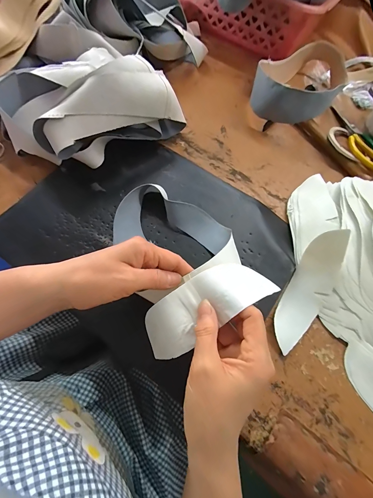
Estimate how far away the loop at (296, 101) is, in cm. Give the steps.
Edge pixels: (253, 82), (346, 82)
Actual size ≈ 19.1 cm
Size in pixels = 346 - 253 = 93 px
Focal length ≈ 260 px
Distance = focal length · actual size / size in pixels = 260 · 19.1 / 93 = 53.4 cm
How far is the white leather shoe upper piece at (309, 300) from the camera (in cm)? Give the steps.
Edge pixels: (348, 229), (282, 354)
Actual size ≈ 20.6 cm
Size in pixels = √((348 - 282)² + (354 - 229)²) = 141 px
Distance = focal length · actual size / size in pixels = 260 · 20.6 / 141 = 38.0 cm
